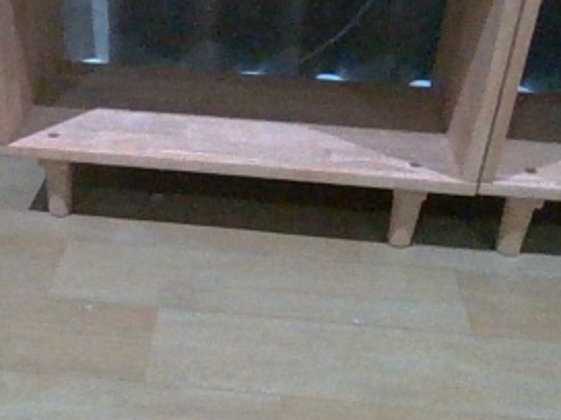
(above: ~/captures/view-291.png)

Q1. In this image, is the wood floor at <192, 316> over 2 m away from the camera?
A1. No

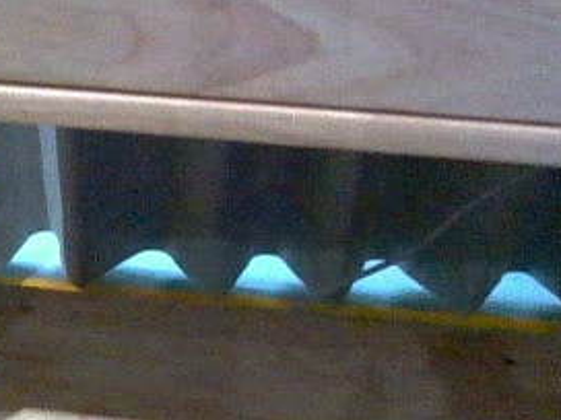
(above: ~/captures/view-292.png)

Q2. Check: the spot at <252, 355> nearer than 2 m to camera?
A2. Yes

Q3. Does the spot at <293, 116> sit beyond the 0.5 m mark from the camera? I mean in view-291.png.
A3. Yes

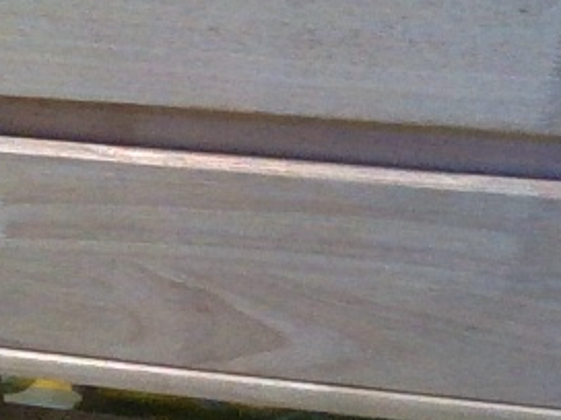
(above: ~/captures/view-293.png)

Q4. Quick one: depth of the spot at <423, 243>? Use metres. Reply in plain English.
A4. Relative to the camera, the spot at <423, 243> sits at a depth of 0.404 m.

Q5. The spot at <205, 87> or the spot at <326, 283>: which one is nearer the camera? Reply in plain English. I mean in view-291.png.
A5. Checking the spot at <205, 87> against the spot at <326, 283>, the one with less depth is the spot at <326, 283>.

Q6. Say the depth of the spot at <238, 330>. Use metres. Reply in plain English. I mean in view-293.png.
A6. The camera is separated from the spot at <238, 330> by 0.435 m.

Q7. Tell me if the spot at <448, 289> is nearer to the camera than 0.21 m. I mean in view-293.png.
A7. No

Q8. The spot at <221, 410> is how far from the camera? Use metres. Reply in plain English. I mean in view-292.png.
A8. In camera coordinates, the spot at <221, 410> has a depth of 0.696 m.

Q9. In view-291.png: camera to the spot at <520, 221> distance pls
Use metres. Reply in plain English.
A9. The distance between the camera and the spot at <520, 221> comes out to 1.073 m.

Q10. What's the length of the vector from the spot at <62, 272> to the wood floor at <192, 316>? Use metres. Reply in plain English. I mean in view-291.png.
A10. Straight-line distance, the spot at <62, 272> to the wood floor at <192, 316>: 0.173 m.

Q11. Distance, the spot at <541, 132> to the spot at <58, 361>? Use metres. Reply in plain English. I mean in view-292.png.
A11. Taking depth into account, the spot at <541, 132> and the spot at <58, 361> are 0.504 m apart.

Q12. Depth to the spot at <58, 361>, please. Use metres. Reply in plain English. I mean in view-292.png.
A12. Relative to the camera, the spot at <58, 361> sits at a depth of 0.731 m.

